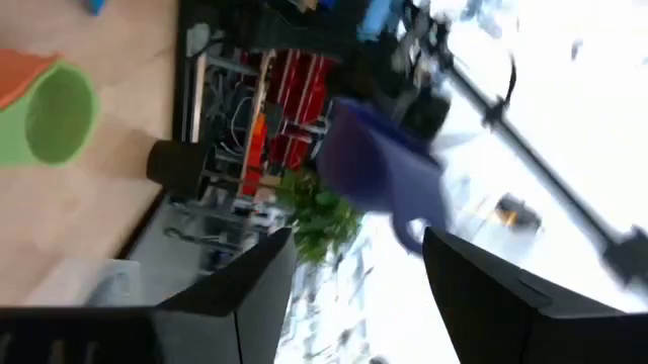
Give the horizontal offset in the image from the fingertips to the green cup. (in centimetres) Return JSON. Count left as positive.
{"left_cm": 23.8}

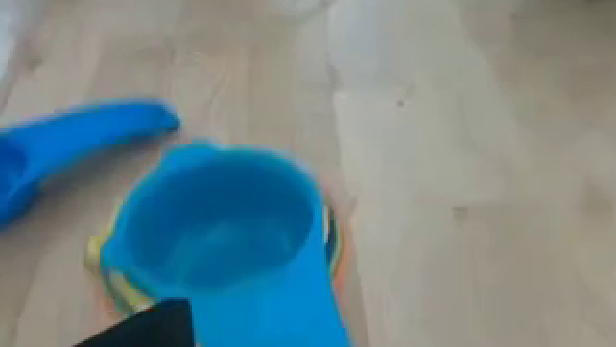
Give the horizontal offset in the image from the fingertips to the light blue cup located at column 215, row 242. (in centimetres) Return JSON. Positive means left.
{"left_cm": 5.6}

